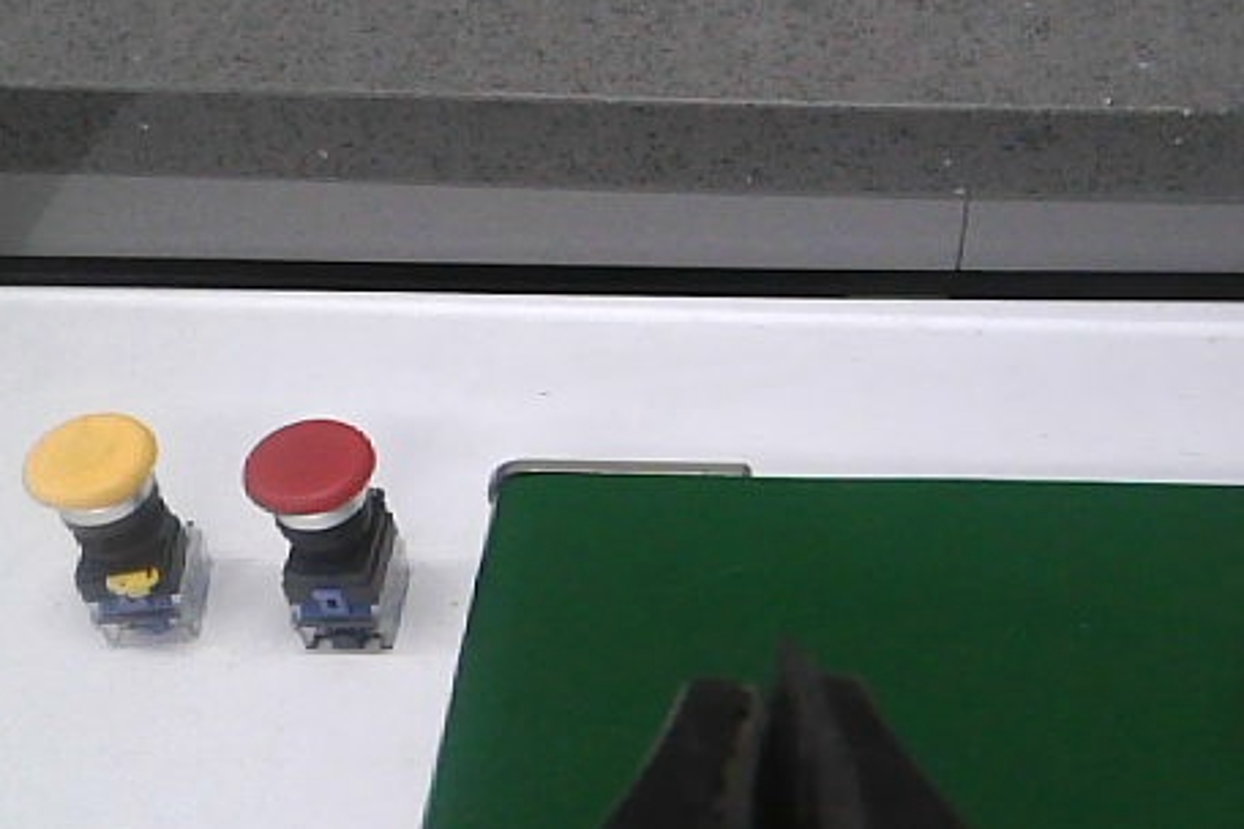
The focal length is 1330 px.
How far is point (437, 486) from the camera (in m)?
0.497
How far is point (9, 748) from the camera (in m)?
0.418
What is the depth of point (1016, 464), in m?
0.504
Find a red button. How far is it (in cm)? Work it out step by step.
Location: (312, 464)
Endpoints: (246, 467), (372, 467)
Size in pixels = 372 - 246 = 126 px
Real size ≈ 3.7 cm
Depth = focal length * real size / size in pixels = 1330 * 3.7 / 126 = 39.1 cm
